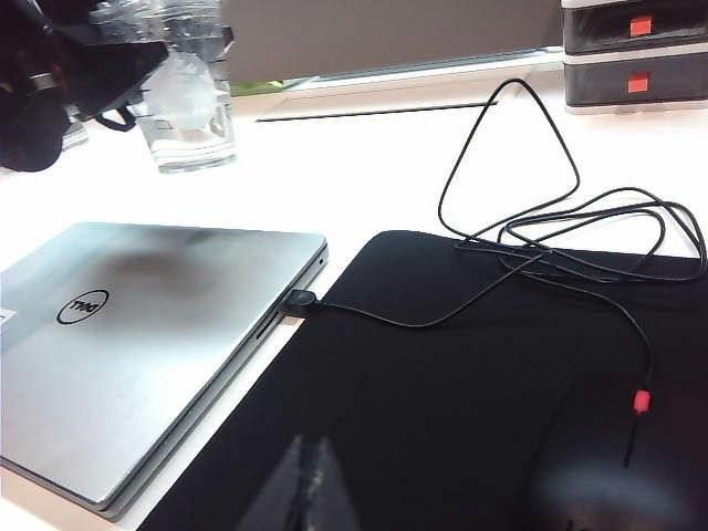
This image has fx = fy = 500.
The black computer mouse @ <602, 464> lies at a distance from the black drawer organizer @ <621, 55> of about 40.3 centimeters.
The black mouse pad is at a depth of 24.2 centimeters.
